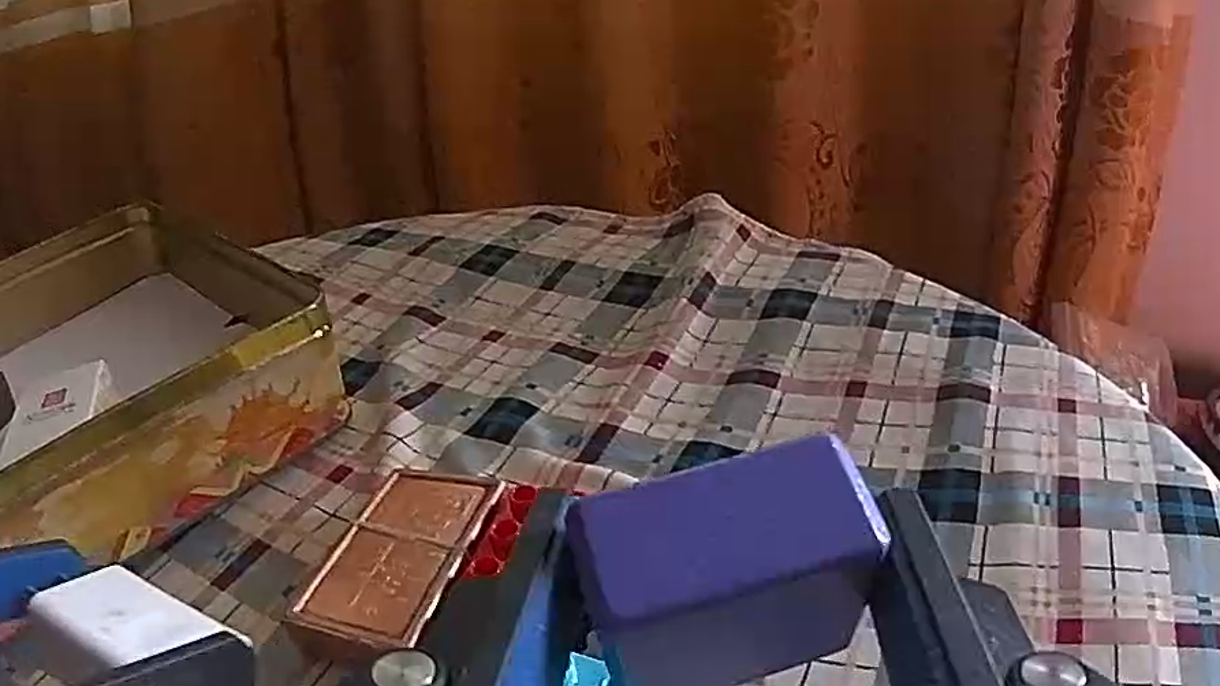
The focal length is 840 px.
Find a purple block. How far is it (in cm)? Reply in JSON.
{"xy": [728, 571], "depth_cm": 9.5}
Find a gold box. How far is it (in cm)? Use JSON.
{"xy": [145, 466], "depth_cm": 21.8}
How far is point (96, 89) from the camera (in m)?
0.785
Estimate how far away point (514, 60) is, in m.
0.699
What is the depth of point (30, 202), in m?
0.897
